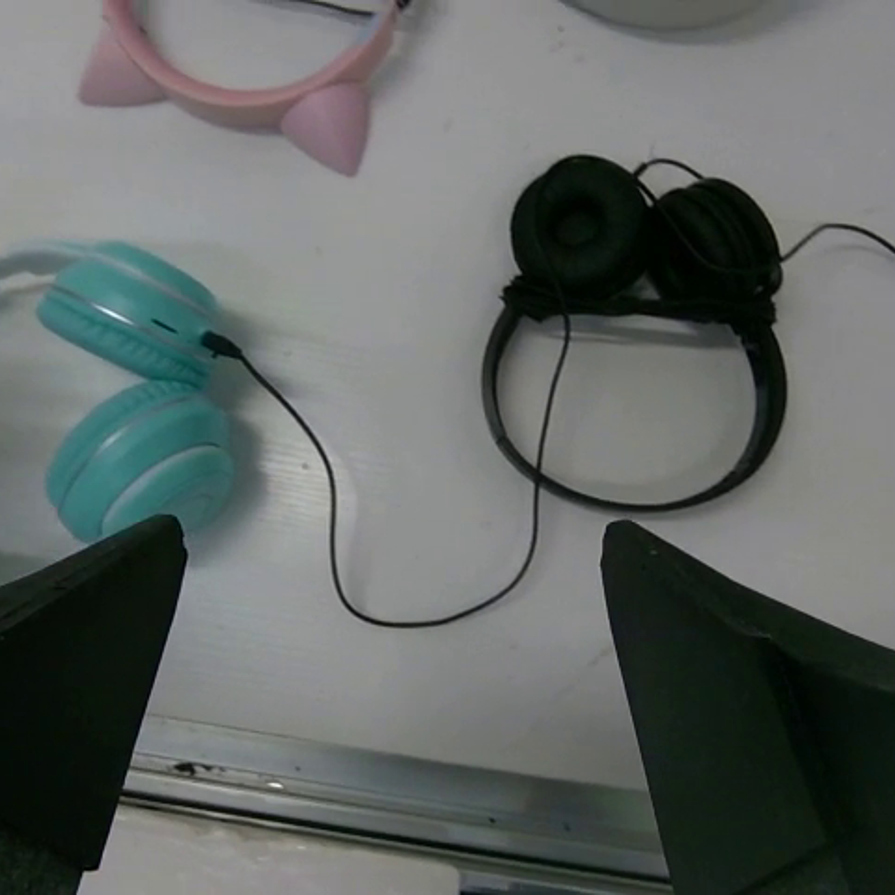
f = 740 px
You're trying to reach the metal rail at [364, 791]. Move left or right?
left
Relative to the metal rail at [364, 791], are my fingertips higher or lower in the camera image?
higher
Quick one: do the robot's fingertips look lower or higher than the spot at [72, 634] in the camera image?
higher
